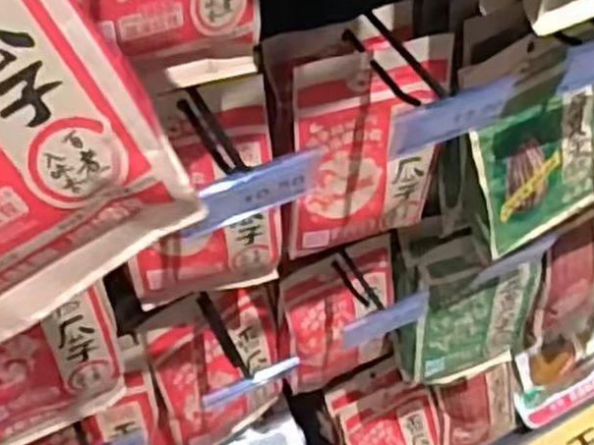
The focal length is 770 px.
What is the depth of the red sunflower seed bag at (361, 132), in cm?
70.2
